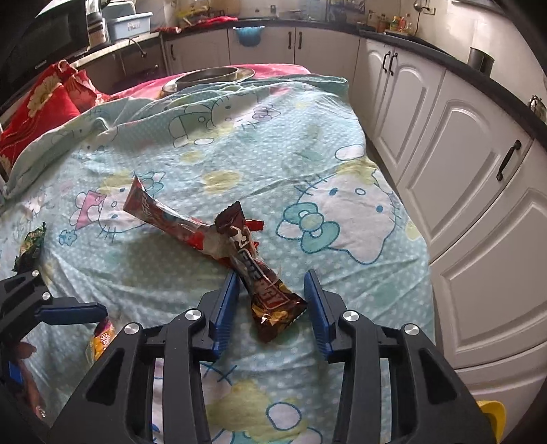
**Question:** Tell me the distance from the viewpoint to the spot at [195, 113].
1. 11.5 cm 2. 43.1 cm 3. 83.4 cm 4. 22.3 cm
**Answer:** 4

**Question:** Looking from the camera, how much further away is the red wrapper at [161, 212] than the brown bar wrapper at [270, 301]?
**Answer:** 2.1 cm

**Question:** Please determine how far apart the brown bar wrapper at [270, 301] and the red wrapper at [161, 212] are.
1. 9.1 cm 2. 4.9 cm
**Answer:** 1

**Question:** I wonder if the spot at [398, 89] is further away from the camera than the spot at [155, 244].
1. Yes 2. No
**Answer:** 1

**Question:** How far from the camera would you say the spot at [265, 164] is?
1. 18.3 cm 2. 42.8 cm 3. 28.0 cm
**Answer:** 1

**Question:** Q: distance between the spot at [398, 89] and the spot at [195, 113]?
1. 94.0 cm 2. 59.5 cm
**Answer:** 1

